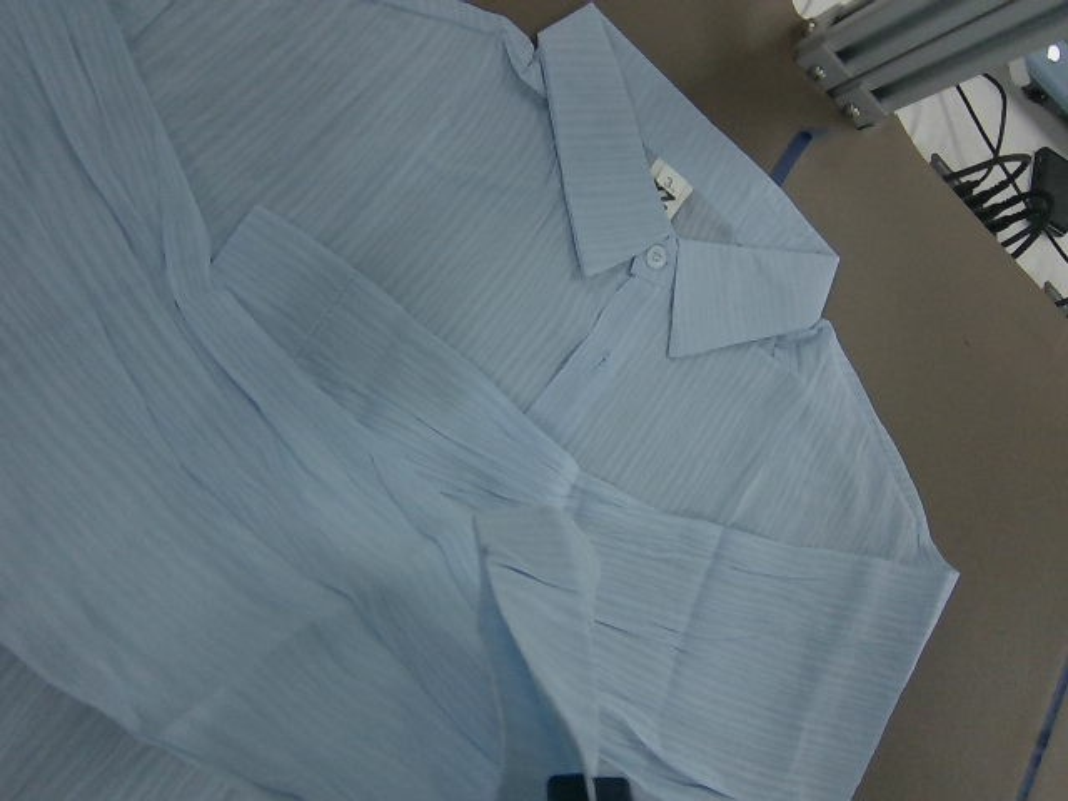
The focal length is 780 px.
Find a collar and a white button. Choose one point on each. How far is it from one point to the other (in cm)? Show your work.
Collar: pixel (758, 284), depth: about 42.8 cm
White button: pixel (658, 254), depth: about 40.3 cm
Gap across the image: about 6.0 cm
Depth gap = 42.8 - 40.3 = 2.5 cm
Total distance = sqrt(gap across the image^2 + depth gap^2) = sqrt(6.0^2 + 2.5^2) = 6.5 cm
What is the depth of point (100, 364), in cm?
28.8
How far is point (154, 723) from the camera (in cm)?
27.7
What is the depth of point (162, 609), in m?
0.283
